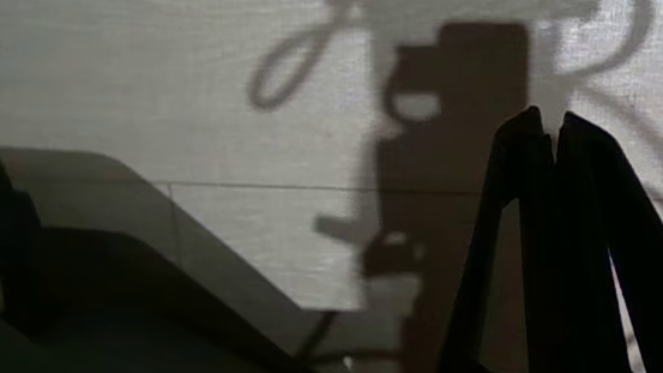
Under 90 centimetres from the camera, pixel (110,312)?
Yes

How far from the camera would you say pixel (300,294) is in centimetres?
Approximately 50.8 centimetres

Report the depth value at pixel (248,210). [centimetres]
Approximately 49.0 centimetres

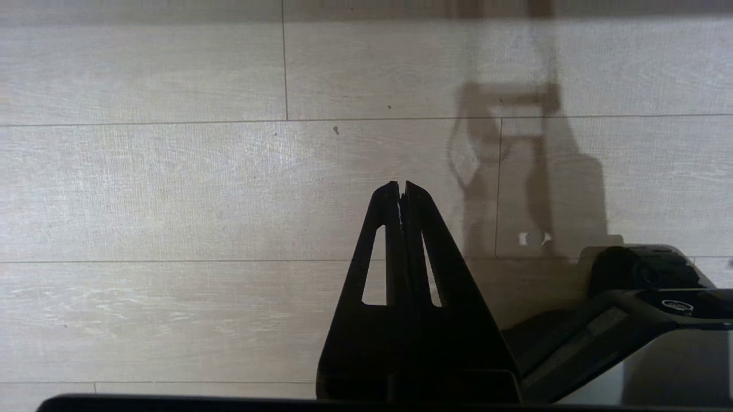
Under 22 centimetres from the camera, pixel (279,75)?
No

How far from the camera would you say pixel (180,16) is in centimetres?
Approximately 48.0 centimetres

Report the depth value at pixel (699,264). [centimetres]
Approximately 52.5 centimetres

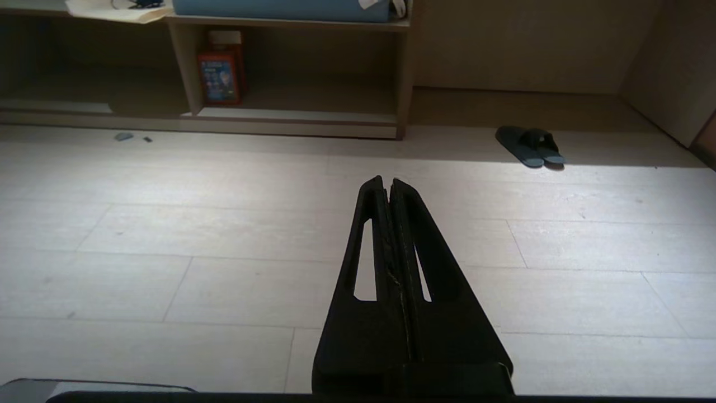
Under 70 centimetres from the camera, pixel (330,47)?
No

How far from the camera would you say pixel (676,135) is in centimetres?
Approximately 151.6 centimetres

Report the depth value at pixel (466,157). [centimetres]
Approximately 137.9 centimetres

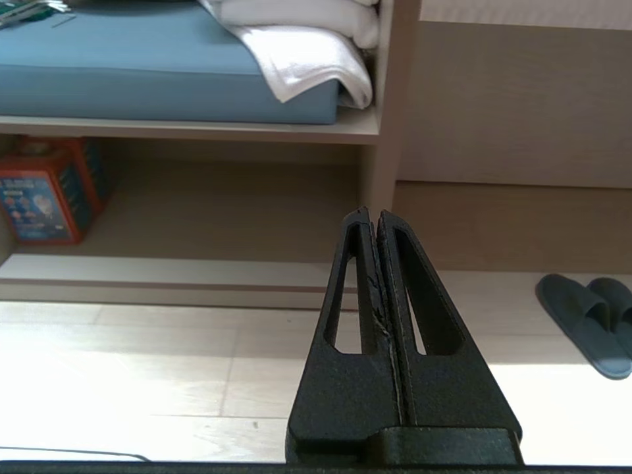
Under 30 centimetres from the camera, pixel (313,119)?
No

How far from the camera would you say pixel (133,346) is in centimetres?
Approximately 87.9 centimetres

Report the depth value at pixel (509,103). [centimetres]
Approximately 114.4 centimetres

